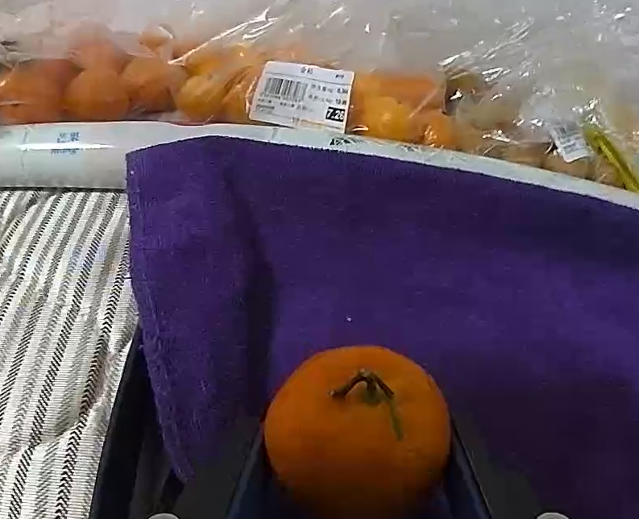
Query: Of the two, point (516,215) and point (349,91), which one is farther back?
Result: Point (349,91).
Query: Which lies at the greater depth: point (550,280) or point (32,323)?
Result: Point (550,280).
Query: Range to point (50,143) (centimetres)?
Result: Roughly 20.6 cm.
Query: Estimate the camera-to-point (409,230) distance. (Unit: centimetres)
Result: Roughly 20.4 cm.
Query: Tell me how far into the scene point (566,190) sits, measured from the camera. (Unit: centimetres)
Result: Roughly 21.2 cm.
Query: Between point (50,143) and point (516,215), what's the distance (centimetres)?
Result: Roughly 21.8 cm.
